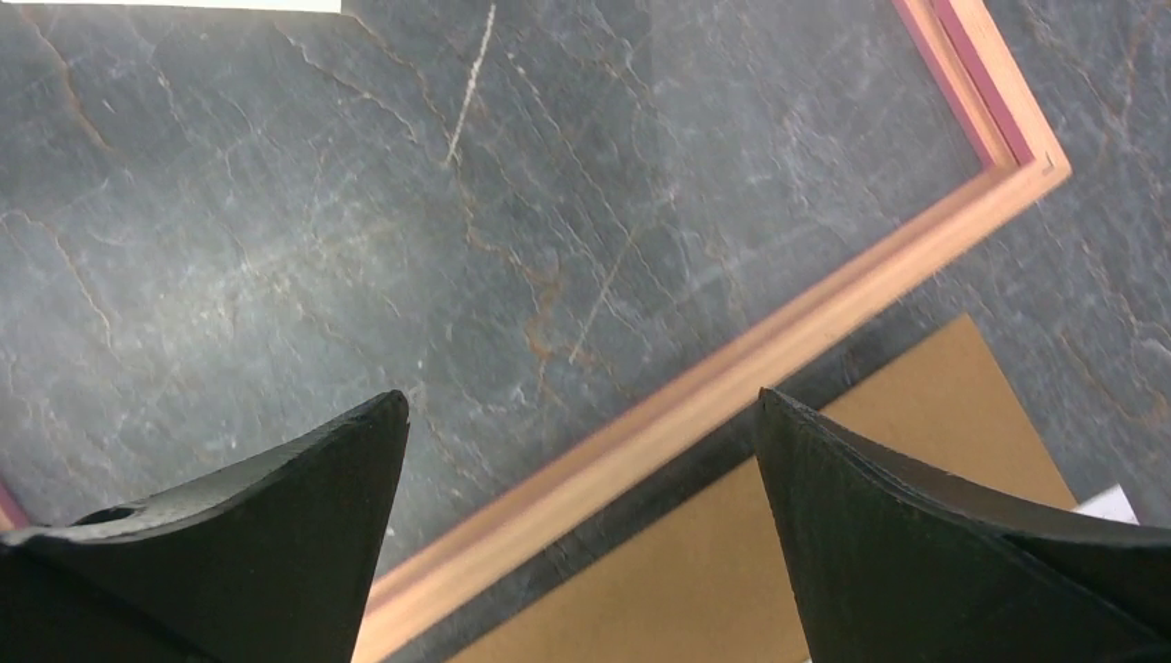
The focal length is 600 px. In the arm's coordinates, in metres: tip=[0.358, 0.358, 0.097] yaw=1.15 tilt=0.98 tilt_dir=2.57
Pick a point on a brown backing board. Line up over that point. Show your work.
Brown backing board: at (489, 544)
Spot straight below the gripper: (533, 394)
Gap right in the image ≈ -0.018 m
Gap up in the image ≈ -0.053 m
Image right, in the arm's axes = (cos(yaw), sin(yaw)) = (cos(1.15), sin(1.15)) = (0.408, 0.913)
Image up, in the arm's axes = (-sin(yaw), cos(yaw)) = (-0.913, 0.408)
Move = gap right × image right + gap up × image up = -0.018 × (0.408, 0.913) + (-0.053) × (-0.913, 0.408) = (0.041, -0.038) m
New position = tip + move = (0.358, 0.358) + (0.041, -0.038) = (0.399, 0.320) m
Distance to move = √(0.041² + (-0.038)²) = 0.056 m
Lined up before the move (within 0.02 m)? 0.056 ≥ 0.02, so no
